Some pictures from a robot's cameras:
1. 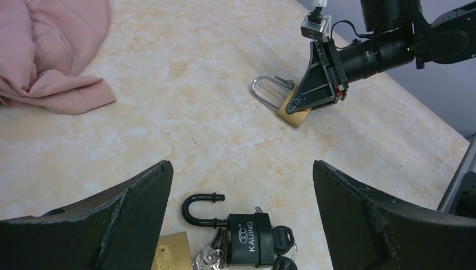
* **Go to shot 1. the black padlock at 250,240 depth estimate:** 26 centimetres
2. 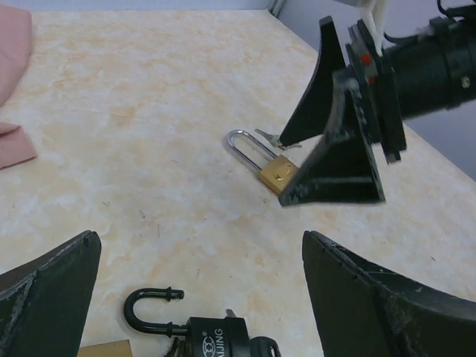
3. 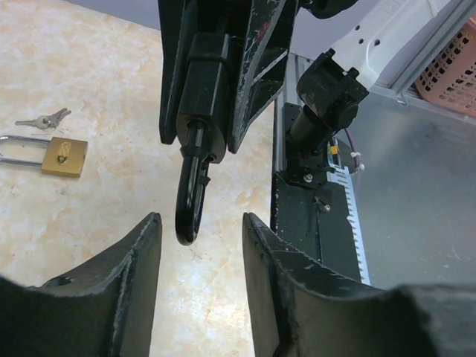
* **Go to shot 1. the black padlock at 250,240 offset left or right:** 1 centimetre to the right
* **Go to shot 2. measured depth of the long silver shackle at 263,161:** 47 centimetres
